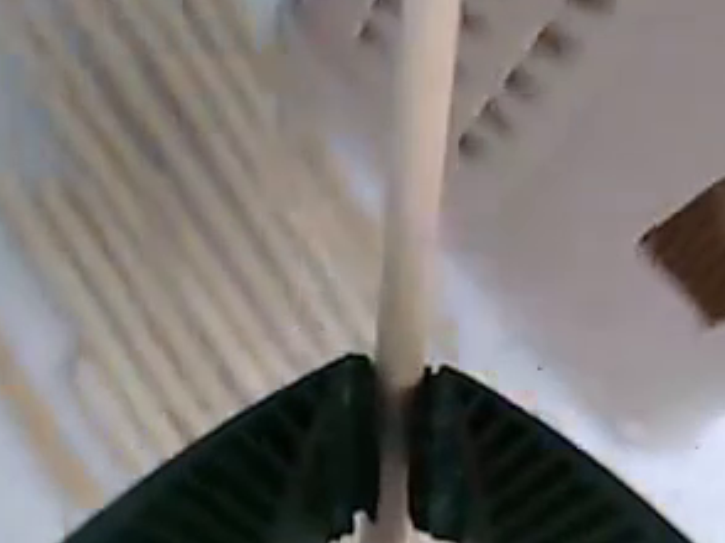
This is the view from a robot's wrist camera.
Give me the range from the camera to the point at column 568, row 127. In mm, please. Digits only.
214
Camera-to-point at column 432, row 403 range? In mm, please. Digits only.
126
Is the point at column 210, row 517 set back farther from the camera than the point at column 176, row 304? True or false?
false
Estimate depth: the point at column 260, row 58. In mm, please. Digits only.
256
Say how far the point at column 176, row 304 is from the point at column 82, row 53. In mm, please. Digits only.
60
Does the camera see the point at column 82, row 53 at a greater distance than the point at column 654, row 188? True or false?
true
